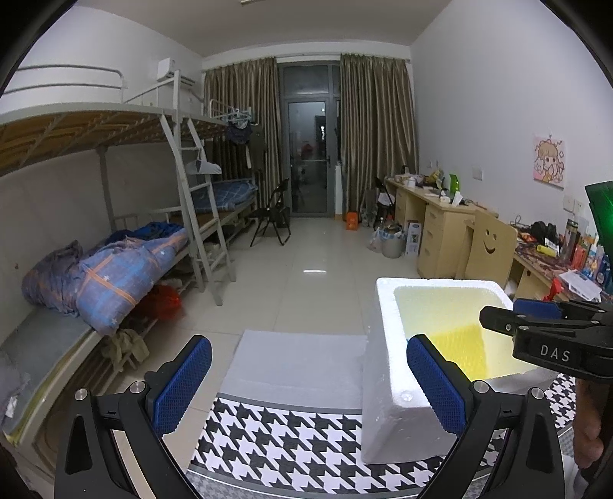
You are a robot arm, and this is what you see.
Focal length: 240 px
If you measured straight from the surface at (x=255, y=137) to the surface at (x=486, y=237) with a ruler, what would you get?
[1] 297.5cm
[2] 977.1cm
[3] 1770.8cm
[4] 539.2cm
1
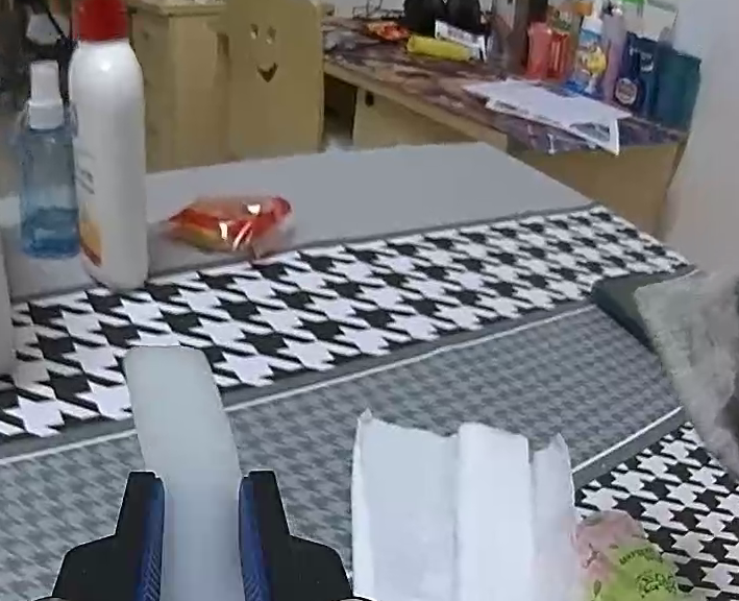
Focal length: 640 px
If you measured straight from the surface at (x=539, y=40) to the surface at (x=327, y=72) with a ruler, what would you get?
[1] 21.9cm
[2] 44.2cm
2
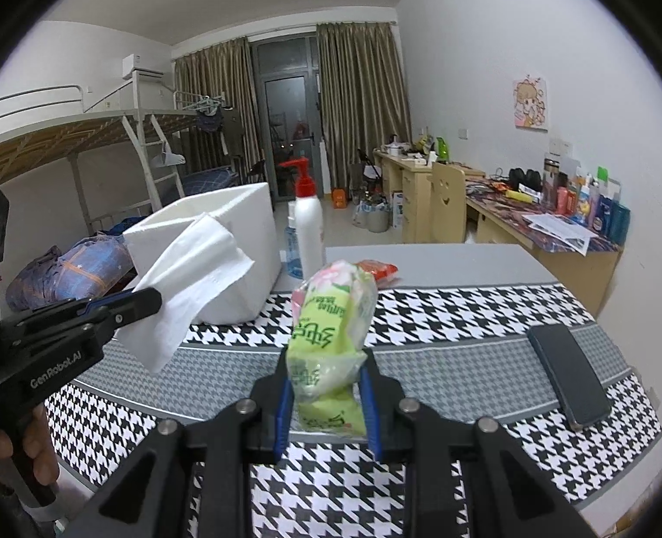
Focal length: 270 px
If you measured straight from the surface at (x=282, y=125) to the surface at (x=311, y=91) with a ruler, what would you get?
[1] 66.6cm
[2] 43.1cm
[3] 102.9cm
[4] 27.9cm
1
